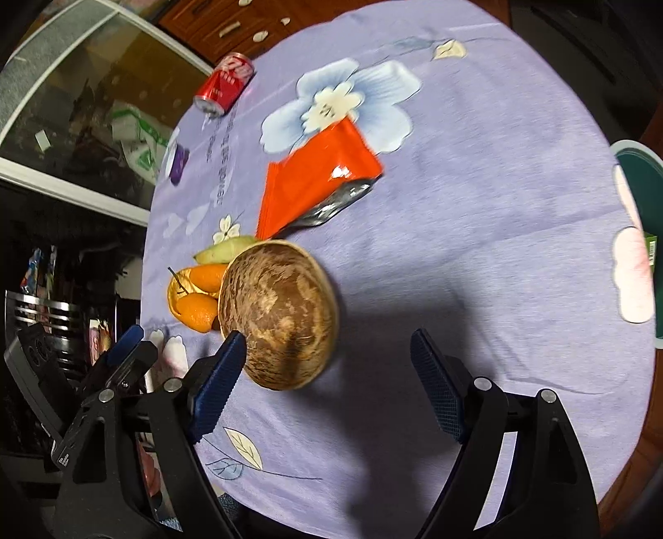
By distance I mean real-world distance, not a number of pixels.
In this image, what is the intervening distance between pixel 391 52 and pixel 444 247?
0.706 ft

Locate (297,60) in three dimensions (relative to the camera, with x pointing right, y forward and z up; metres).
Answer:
(-0.040, 0.255, 0.274)

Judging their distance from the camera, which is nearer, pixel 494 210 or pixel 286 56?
pixel 494 210

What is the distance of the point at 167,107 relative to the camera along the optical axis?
3.451 ft

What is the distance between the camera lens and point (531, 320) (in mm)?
112

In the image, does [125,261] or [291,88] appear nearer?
[291,88]

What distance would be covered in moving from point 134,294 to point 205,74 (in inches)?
59.18

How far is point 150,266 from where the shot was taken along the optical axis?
319mm

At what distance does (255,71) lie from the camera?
29.8 centimetres

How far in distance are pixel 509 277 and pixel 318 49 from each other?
33.4 cm

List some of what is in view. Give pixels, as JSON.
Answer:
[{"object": "bin", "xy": [639, 200]}, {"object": "coconut shell", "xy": [280, 313]}]

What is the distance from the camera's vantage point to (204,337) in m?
0.230

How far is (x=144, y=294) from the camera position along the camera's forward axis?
12.54 inches

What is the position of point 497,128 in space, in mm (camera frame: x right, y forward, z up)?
(125, 136, 102)

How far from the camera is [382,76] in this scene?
187 mm

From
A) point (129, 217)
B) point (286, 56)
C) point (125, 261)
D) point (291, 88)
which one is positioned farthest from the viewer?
point (125, 261)

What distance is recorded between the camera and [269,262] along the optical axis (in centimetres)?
15.4
